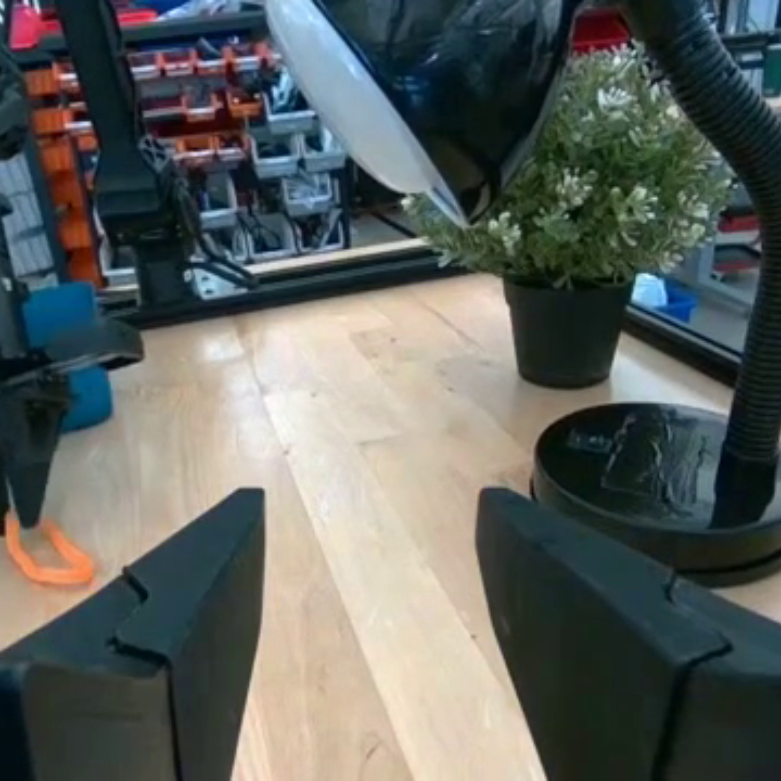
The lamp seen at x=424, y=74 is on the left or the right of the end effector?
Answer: right
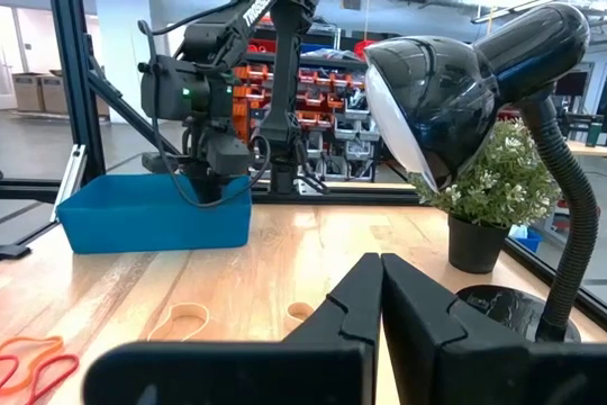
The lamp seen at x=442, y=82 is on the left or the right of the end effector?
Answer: right
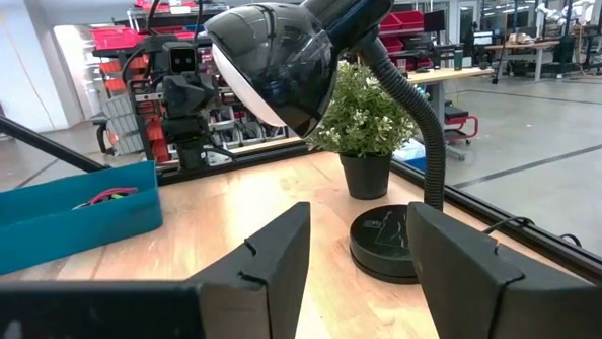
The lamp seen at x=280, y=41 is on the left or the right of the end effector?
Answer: left
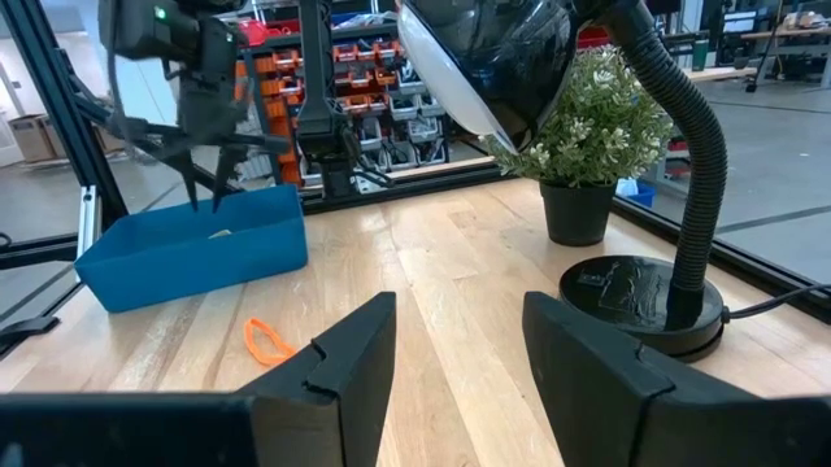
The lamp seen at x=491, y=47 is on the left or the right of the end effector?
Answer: right
